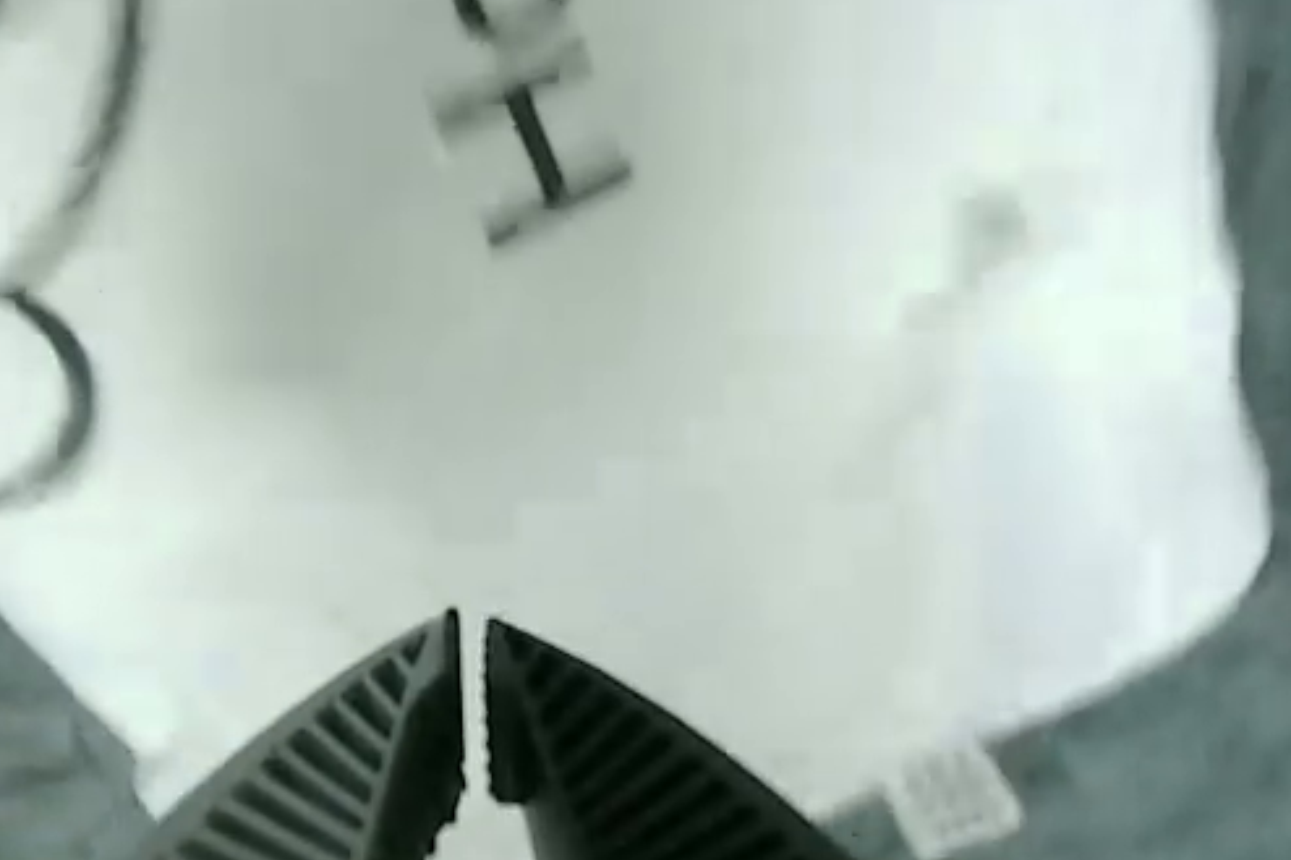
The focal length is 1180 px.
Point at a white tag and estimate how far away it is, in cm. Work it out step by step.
Location: (952, 801)
Edge pixels: (903, 828), (1004, 777)
Size in pixels = √((1004 − 903)² + (828 − 777)²) = 113 px
Real size ≈ 1.9 cm
Depth = focal length × real size ÷ size in pixels = 1180 × 1.9 ÷ 113 = 19.8 cm
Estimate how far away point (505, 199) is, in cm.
16.6
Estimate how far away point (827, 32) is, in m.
0.158
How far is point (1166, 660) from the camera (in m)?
0.189
